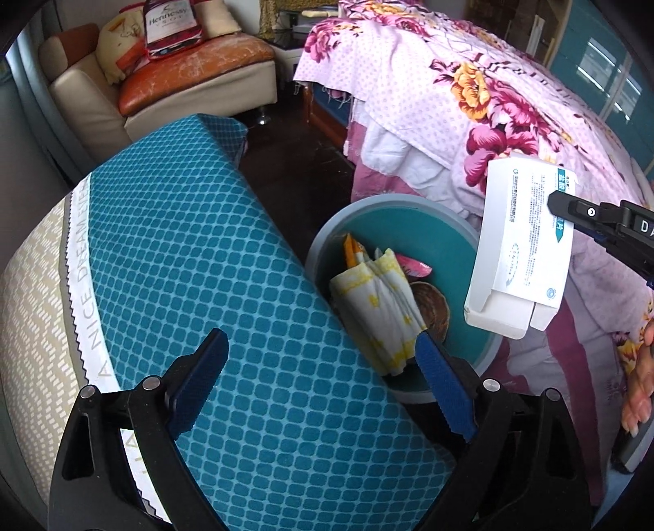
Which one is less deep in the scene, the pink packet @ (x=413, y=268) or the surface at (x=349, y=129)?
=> pink packet @ (x=413, y=268)
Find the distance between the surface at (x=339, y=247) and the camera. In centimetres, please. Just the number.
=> 29.7
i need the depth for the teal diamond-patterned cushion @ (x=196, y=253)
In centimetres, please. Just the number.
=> 19.1
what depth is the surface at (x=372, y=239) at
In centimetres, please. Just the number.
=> 33.4
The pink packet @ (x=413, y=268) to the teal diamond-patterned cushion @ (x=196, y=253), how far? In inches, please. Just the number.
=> 11.6
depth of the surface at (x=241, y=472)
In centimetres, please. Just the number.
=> 12.1
